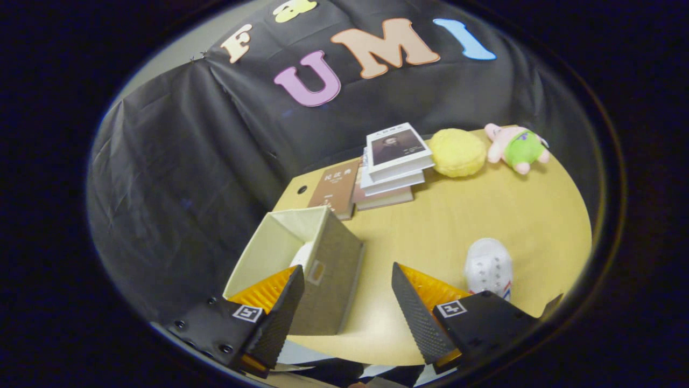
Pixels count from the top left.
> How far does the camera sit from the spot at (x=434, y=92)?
About 53.1 cm from the camera.
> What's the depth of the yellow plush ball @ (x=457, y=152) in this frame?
That's 36.5 cm.
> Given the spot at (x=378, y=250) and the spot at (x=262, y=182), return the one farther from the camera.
The spot at (x=262, y=182), I'd say.
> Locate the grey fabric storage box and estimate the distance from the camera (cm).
(x=328, y=269), 27.6 cm
